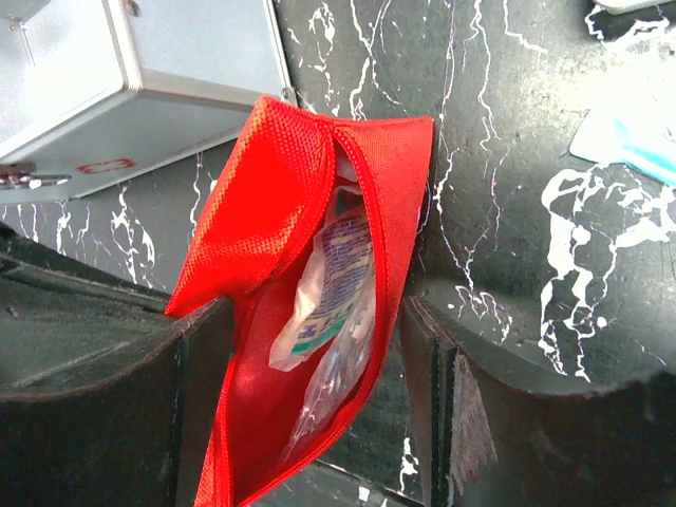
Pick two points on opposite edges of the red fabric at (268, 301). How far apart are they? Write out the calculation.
Physical span: about 7.6 cm
Edge pixels: (180, 279), (391, 332)
Span in pixels = sqrt((391 - 180)^2 + (332 - 279)^2) = 218 px
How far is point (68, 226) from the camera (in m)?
0.383
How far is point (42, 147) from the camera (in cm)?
19.0
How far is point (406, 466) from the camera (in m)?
0.266
